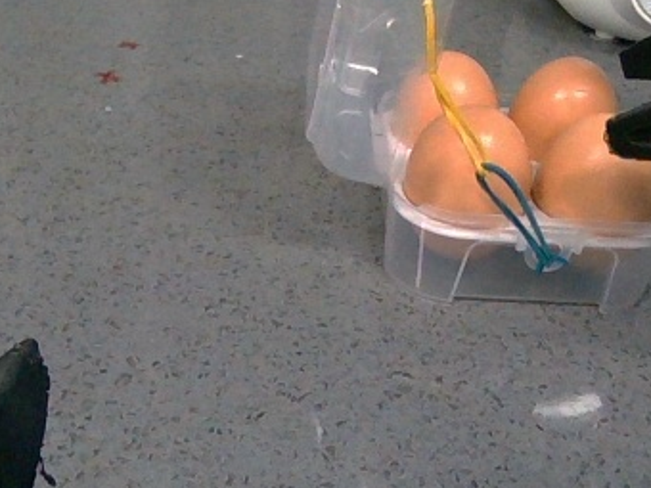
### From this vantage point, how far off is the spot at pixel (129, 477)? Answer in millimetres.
The depth is 197 millimetres.

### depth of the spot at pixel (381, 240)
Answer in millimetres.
That's 290 millimetres.

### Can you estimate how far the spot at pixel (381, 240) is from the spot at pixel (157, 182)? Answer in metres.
Around 0.097 metres, point to point.

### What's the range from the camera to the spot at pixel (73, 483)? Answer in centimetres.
19.5 centimetres or so.

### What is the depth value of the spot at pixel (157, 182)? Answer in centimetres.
The camera is 31.4 centimetres from the spot at pixel (157, 182).

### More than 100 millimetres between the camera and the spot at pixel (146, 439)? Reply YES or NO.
YES

